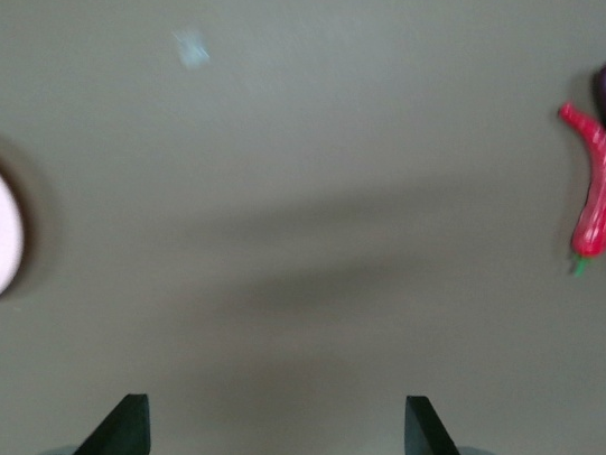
further back: the point at column 342, row 74 or the point at column 532, row 389: The point at column 532, row 389
estimated depth of the point at column 64, row 174: 45.2 centimetres
depth of the point at column 409, row 221: 45.9 centimetres
the point at column 546, row 281 observed depth: 47.4 centimetres
